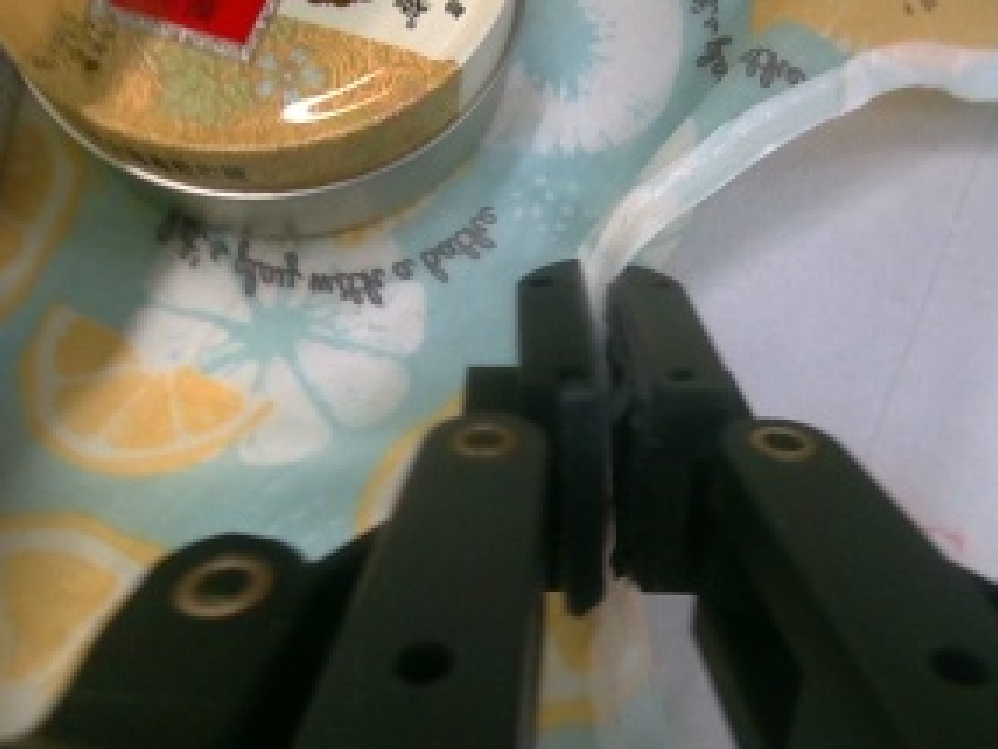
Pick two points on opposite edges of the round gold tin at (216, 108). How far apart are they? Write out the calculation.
Real size ≈ 5.6 cm
Opposite edges: (47, 108), (491, 108)
Size in pixels = 491 - 47 = 444 px
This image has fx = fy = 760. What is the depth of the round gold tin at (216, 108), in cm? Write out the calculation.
Distance from the camera = focal length · real size / size in pixels = 760 · 5.6 / 444 = 9.6 cm
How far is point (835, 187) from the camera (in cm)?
12.1
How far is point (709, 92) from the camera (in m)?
0.12
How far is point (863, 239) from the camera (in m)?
0.12
